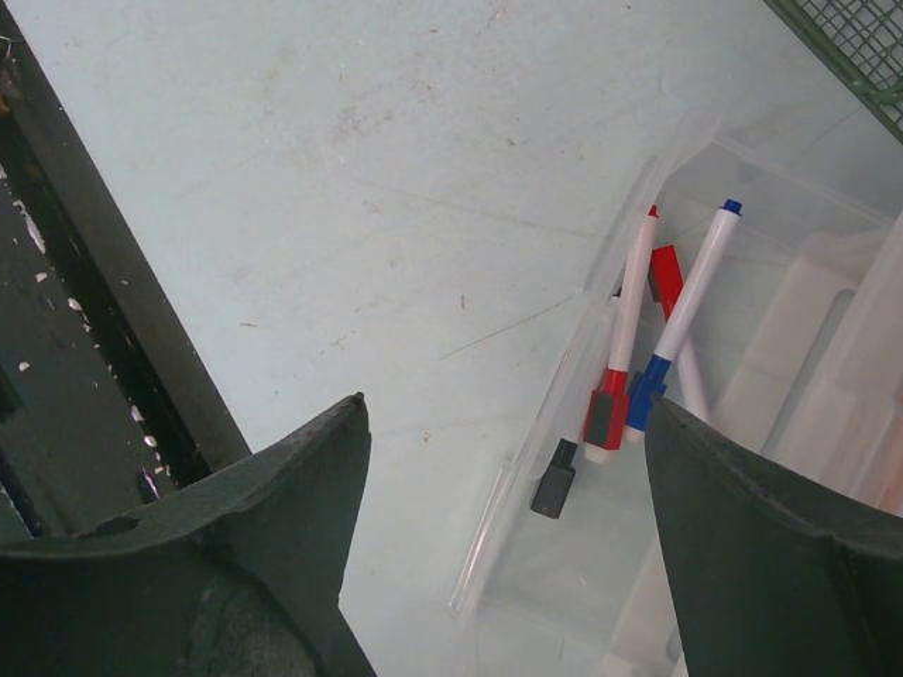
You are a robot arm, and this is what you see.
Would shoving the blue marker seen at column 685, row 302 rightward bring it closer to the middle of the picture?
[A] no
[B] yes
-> A
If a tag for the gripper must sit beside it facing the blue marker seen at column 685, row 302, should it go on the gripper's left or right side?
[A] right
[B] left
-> A
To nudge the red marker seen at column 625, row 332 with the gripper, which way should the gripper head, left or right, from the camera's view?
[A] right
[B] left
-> A
